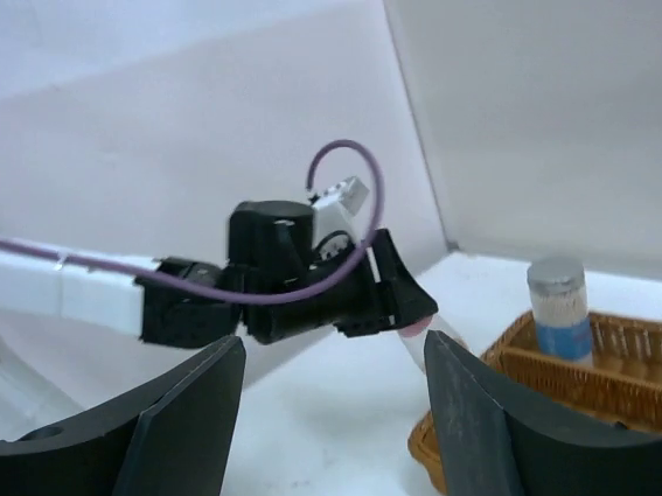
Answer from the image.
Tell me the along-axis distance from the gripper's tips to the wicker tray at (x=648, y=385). 5.0 inches.
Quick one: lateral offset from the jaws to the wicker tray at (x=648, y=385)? Right: 11.8 inches.
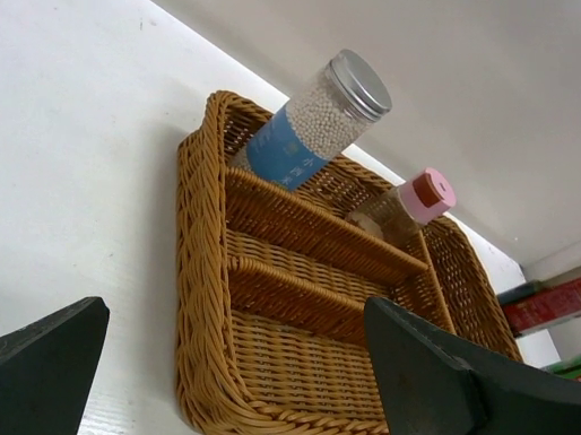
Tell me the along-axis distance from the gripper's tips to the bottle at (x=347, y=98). 8.0 inches.
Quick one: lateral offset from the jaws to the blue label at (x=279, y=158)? Right: 1.2 inches.
